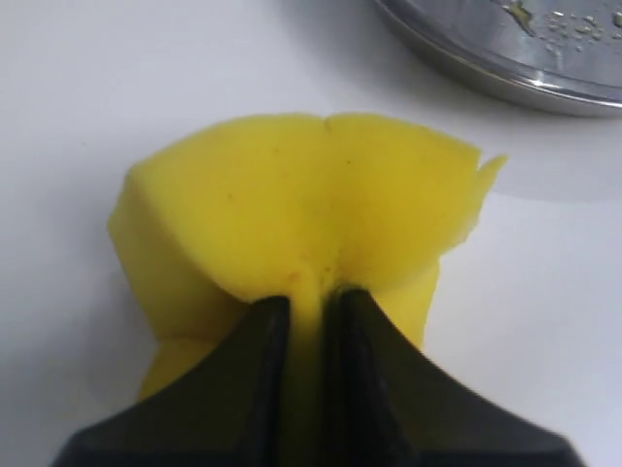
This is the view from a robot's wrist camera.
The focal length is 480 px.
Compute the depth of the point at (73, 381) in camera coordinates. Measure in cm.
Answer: Approx. 14.5 centimetres.
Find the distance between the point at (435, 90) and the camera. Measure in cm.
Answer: Approx. 19.0 centimetres.
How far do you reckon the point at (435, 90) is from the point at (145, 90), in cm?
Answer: Approx. 11.4 centimetres.
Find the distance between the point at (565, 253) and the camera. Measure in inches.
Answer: Approx. 6.5 inches.
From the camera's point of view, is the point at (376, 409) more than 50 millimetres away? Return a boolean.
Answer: True
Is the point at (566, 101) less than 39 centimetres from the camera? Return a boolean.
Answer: True
